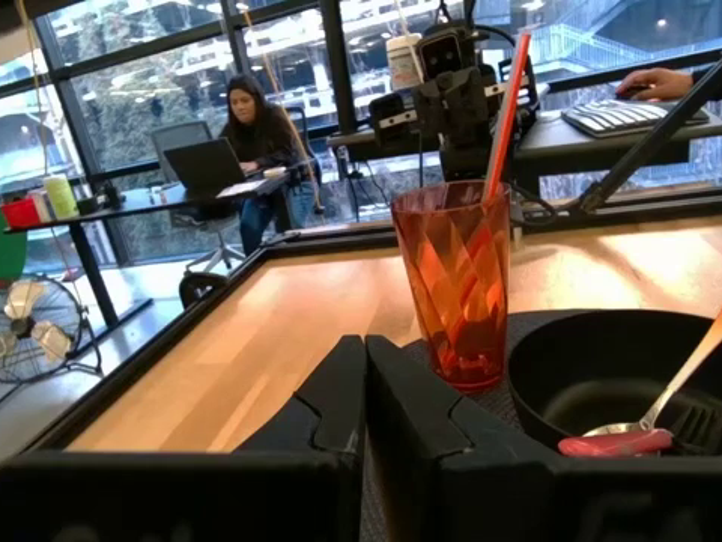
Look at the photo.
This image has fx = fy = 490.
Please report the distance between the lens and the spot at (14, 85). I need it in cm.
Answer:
Somewhere near 345.5 cm.
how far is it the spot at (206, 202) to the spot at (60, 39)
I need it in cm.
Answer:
roughly 246.1 cm
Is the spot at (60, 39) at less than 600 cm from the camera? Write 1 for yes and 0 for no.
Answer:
1
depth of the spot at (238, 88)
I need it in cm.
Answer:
The spot at (238, 88) sits about 256.6 cm away.
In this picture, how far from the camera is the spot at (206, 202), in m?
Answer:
1.978 m.
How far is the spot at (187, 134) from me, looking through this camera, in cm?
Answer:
Its depth is about 302.9 cm.
